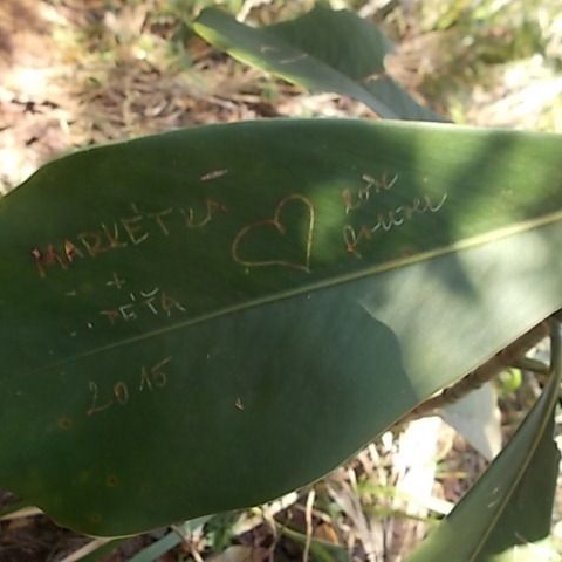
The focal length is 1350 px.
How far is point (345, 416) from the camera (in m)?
0.381
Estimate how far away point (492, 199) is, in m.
0.382
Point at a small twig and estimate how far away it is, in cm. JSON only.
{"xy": [481, 372], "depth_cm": 47.6}
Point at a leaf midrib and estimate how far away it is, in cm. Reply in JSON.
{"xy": [335, 281], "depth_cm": 38.6}
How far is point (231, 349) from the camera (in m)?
0.385
